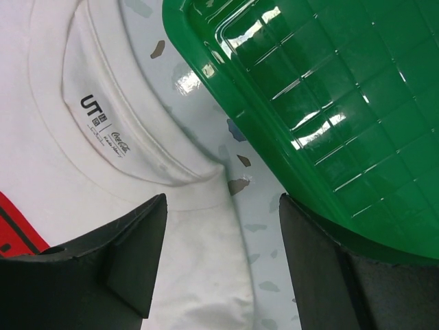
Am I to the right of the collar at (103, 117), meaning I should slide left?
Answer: Yes.
